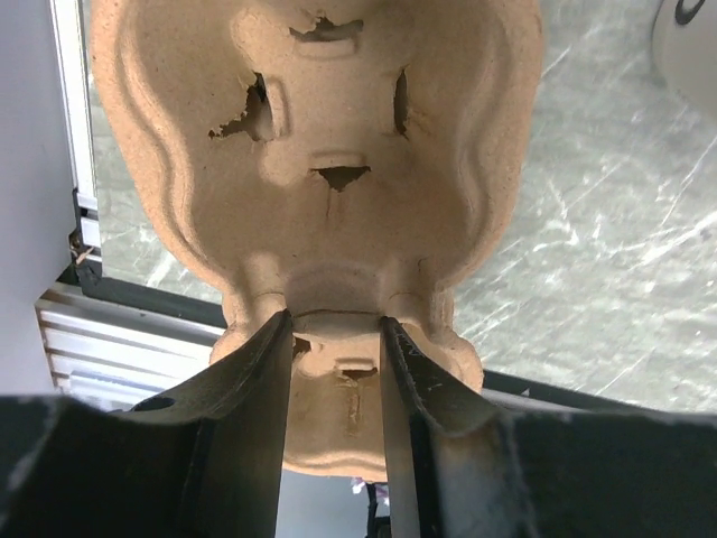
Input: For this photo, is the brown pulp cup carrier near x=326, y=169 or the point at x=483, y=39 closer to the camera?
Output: The point at x=483, y=39.
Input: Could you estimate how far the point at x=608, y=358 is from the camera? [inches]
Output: 12.0 in.
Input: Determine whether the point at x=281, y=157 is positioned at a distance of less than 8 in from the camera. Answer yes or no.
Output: Yes.
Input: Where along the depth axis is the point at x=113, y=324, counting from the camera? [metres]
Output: 0.305 m.
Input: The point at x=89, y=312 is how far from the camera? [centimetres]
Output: 30.5 cm.
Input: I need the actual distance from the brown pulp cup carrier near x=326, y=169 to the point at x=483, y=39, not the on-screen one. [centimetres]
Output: 7.4 cm.
